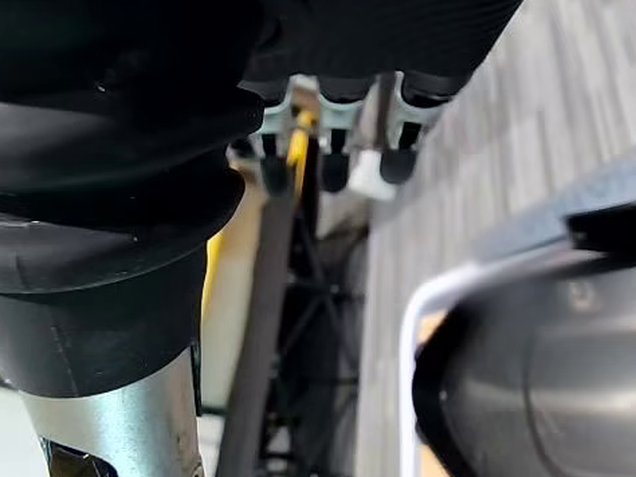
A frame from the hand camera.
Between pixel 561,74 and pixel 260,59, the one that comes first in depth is pixel 260,59.
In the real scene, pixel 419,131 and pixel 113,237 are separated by 0.146 meters, point to point.
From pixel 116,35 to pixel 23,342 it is 0.057 meters.
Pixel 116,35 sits 0.050 meters from the camera.
